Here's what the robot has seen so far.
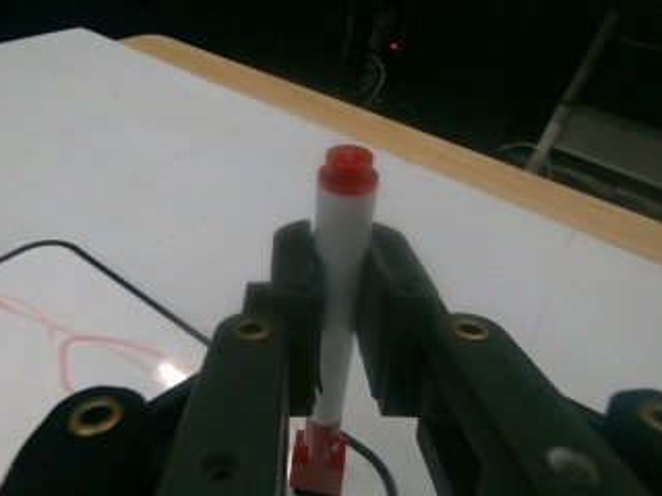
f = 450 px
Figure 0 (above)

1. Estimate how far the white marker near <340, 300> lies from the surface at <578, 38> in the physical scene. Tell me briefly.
It's about 1491 mm.
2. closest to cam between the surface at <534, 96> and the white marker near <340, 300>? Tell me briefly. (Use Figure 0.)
That's the white marker near <340, 300>.
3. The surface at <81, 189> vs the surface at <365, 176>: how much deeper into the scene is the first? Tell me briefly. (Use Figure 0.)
That's about 176 mm.
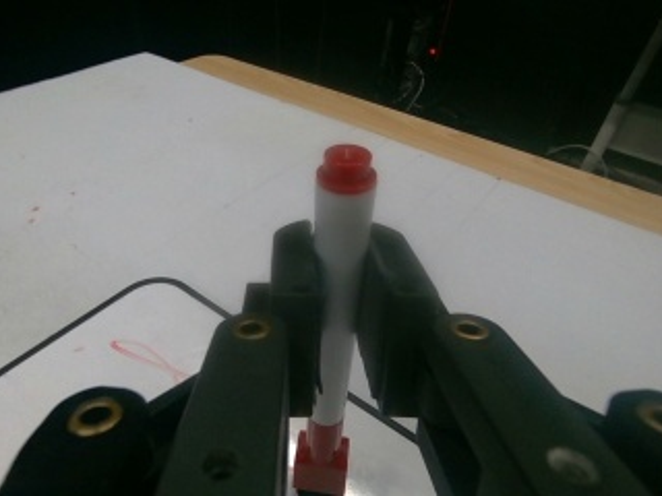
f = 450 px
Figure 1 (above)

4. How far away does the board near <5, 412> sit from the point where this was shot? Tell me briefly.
Depth: 156 mm.
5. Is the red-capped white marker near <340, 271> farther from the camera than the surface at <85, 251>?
No
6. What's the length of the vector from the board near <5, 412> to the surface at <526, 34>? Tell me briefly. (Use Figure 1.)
Roughly 1654 mm in a straight line.
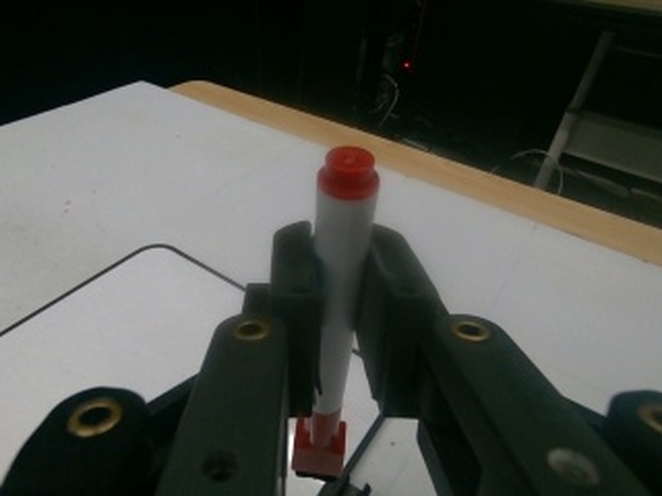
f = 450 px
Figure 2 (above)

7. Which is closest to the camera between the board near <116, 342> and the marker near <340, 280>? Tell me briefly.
Going with the marker.
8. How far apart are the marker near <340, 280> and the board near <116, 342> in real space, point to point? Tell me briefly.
That's roughly 208 mm.
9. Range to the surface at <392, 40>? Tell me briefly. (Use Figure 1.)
The depth is 1538 mm.
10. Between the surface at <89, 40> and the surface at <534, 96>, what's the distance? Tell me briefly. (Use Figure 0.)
About 1347 mm, straight-line.
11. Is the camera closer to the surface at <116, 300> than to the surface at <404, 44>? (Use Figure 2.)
Yes
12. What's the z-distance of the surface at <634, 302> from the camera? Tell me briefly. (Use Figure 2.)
The camera is 322 mm from the surface at <634, 302>.
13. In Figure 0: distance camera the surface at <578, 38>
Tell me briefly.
About 1284 mm.
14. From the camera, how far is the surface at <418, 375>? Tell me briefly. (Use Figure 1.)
Roughly 79 mm.
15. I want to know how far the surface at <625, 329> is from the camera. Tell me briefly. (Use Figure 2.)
Maybe 301 mm.
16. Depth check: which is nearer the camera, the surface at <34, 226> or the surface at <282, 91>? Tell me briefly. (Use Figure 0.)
Looks like the surface at <34, 226>.
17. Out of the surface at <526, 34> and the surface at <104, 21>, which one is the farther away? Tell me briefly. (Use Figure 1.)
Farther: the surface at <526, 34>
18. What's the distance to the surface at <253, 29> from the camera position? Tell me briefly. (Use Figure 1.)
Around 1214 mm.
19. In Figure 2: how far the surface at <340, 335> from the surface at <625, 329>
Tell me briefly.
Around 278 mm.
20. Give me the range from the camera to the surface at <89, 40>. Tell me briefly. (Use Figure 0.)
440 mm, roughly.
